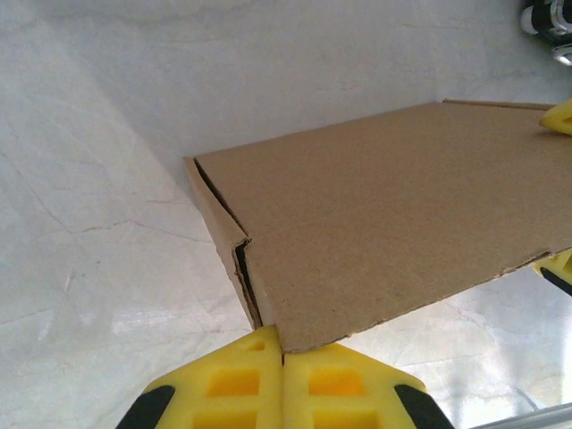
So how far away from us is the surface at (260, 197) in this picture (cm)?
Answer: 14cm
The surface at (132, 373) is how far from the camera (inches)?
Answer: 10in
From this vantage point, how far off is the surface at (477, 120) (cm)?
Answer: 20cm
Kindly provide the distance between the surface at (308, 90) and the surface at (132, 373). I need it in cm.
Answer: 23cm
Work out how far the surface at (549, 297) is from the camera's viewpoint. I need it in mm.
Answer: 378mm
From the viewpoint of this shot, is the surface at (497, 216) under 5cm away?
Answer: No
